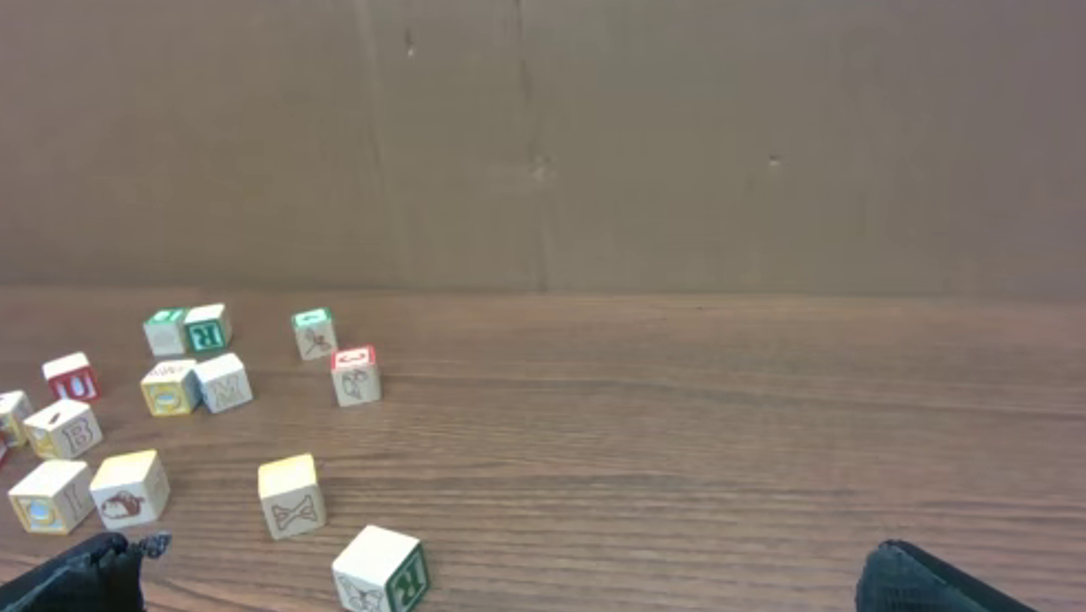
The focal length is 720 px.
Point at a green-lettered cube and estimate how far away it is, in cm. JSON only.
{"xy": [380, 577], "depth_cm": 31.4}
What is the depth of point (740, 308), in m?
0.584
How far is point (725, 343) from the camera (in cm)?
53.5
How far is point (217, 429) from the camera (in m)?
0.499
